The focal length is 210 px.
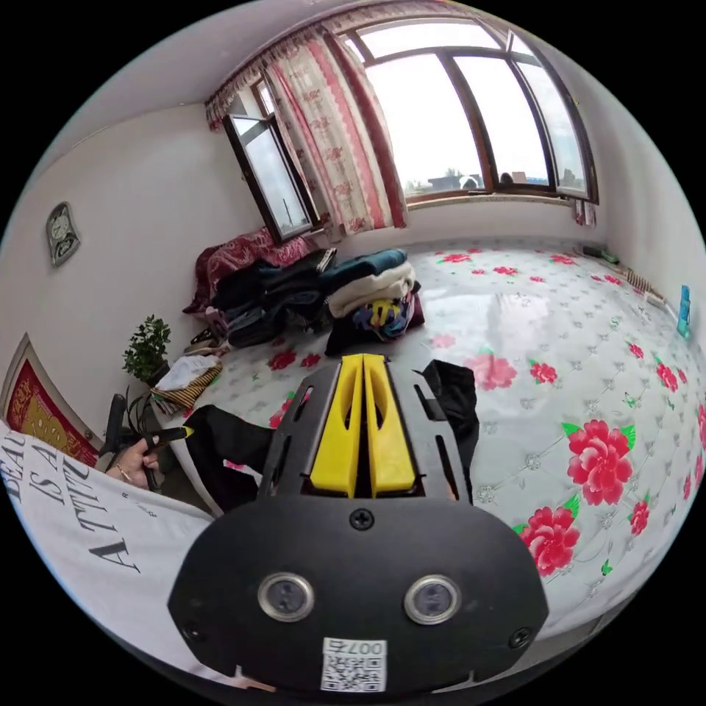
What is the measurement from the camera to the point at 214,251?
1.484 m

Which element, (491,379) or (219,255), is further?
(219,255)

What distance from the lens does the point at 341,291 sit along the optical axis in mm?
687

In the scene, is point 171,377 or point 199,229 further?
point 199,229

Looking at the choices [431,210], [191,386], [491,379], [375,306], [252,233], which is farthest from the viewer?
[252,233]

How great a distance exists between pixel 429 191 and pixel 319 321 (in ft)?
5.396

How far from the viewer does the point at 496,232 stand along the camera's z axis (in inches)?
49.09

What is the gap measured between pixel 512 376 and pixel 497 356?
0.088 metres

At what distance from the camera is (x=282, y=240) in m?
1.710

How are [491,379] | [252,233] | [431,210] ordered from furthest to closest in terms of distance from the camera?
[252,233]
[431,210]
[491,379]

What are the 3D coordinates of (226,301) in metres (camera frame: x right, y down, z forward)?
(-0.730, -0.328, 1.031)

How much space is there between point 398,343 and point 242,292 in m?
0.874

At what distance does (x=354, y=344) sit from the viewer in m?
0.788

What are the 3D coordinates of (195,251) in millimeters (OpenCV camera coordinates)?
(-1476, -988, 1431)

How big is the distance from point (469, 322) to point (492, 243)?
1.208m

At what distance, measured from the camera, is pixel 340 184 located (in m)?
1.425

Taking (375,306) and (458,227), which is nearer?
(375,306)

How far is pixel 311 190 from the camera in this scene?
147.9cm

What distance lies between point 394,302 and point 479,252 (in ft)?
3.682

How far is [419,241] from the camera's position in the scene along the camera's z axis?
159.0 centimetres

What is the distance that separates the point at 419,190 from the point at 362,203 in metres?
0.559

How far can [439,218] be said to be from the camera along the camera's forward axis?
1.366 metres

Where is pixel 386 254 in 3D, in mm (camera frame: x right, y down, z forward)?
(111, -348, 641)
